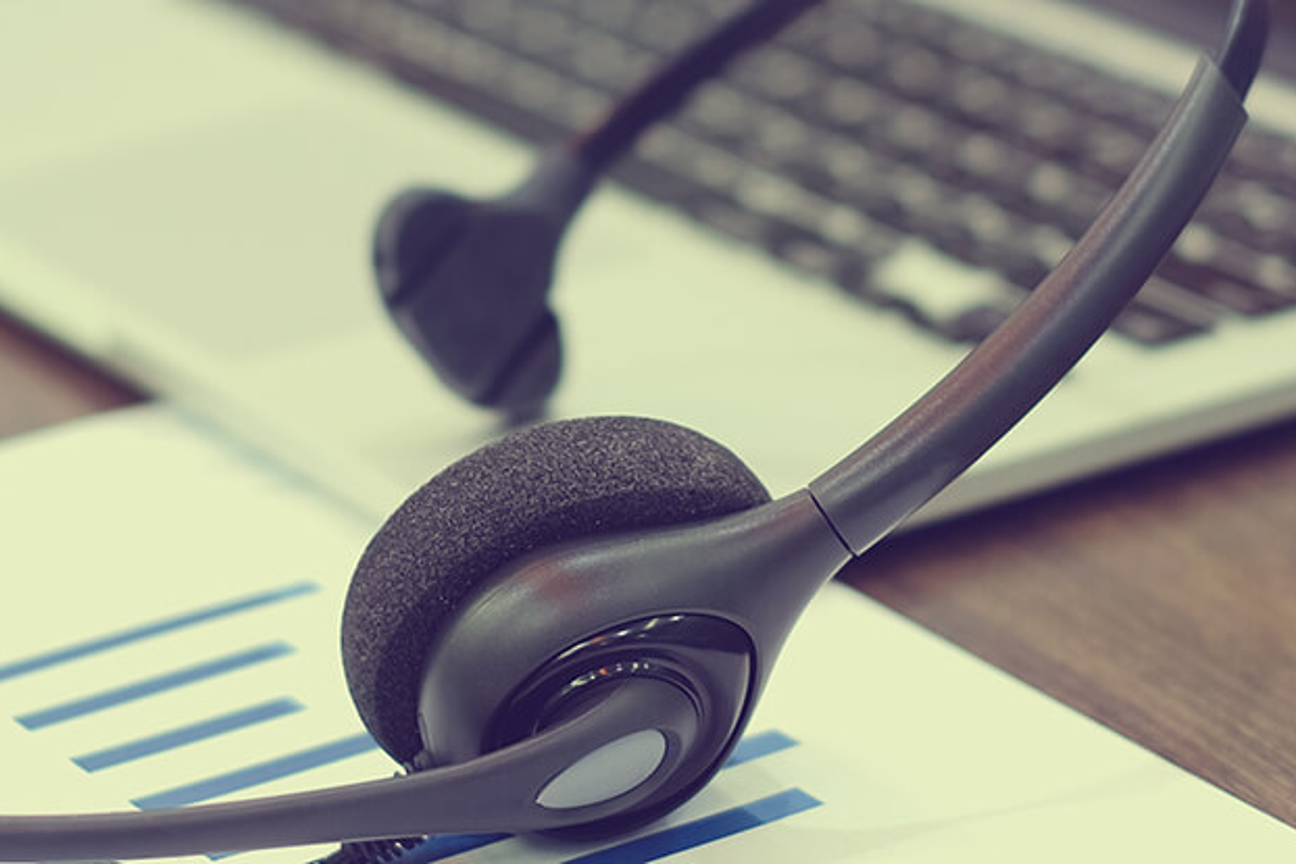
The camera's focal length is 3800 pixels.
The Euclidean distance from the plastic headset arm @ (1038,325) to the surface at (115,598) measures 151 millimetres.
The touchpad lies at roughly 652 millimetres from the camera.
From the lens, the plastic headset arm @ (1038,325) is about 451 millimetres away.
